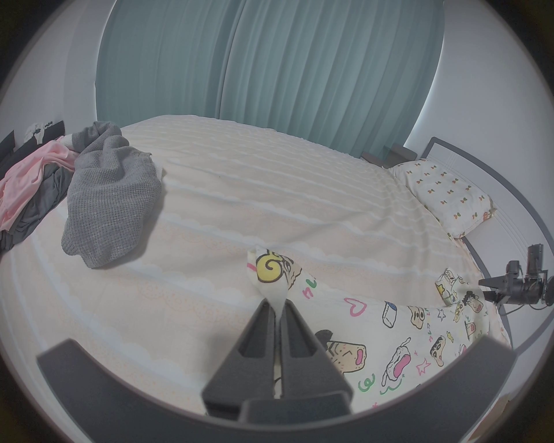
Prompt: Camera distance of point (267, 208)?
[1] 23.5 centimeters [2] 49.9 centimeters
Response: 1

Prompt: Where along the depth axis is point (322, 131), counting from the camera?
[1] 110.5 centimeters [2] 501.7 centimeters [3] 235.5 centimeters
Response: 1

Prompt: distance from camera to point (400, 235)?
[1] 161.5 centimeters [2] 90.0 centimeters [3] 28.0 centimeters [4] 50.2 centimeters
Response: 3

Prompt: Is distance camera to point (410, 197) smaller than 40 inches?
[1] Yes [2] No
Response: 1

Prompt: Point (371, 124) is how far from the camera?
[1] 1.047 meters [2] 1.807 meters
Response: 1

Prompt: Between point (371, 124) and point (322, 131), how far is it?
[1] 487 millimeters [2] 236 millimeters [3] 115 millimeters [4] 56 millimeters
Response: 1

